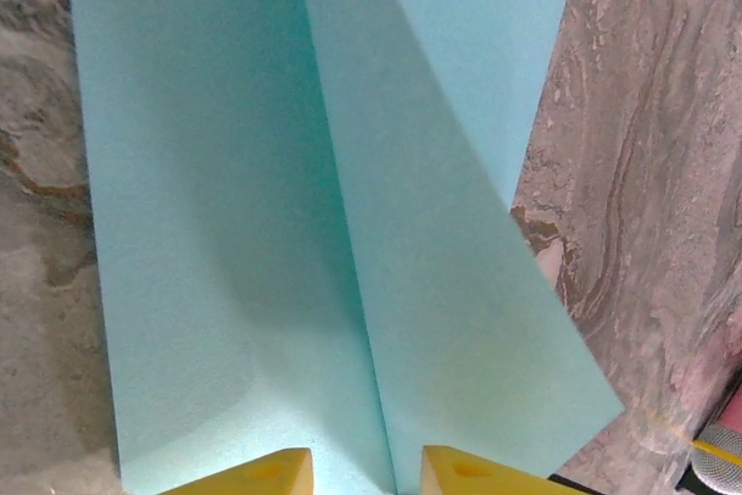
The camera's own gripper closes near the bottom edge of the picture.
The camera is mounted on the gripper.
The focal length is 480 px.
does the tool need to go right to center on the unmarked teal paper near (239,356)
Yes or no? No
